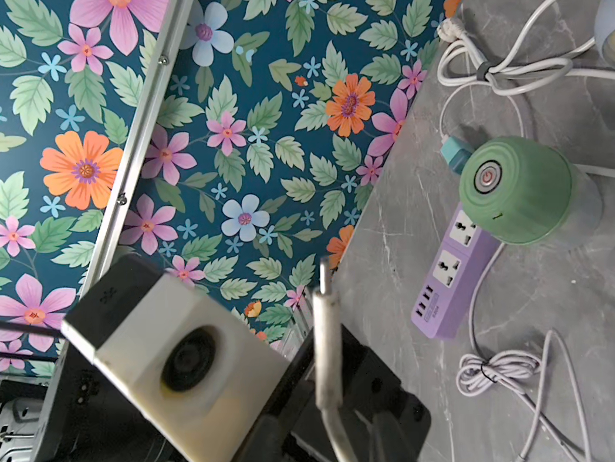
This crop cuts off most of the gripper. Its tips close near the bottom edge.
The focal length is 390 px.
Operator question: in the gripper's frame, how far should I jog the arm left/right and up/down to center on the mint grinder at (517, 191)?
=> The sideways and vertical offset from the gripper's axis to the mint grinder at (517, 191) is 16.3 centimetres to the right and 4.3 centimetres down.
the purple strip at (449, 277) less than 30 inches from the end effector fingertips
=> yep
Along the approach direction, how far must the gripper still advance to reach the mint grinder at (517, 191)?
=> The mint grinder at (517, 191) is 23.4 centimetres ahead.
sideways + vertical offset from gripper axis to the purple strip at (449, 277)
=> It's 15.6 centimetres to the right and 18.3 centimetres down in the gripper's frame.
